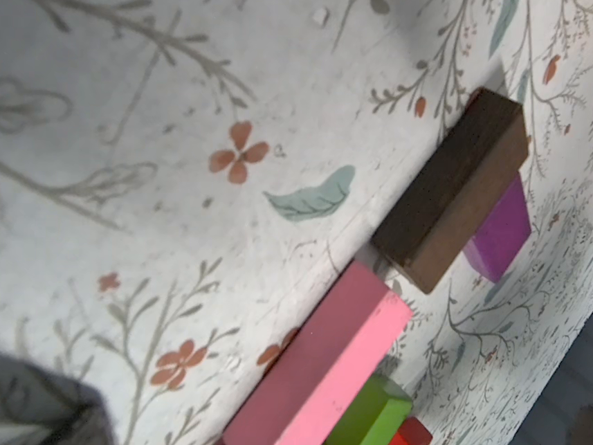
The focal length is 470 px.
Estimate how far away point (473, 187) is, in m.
0.143
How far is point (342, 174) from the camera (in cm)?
11.9
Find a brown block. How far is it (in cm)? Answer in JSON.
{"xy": [462, 180], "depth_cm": 13.9}
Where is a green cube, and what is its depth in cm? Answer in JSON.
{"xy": [378, 409], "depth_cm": 17.1}
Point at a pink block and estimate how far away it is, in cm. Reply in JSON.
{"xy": [286, 417], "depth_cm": 12.7}
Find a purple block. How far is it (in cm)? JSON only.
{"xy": [499, 239], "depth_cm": 18.4}
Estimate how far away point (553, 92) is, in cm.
19.8
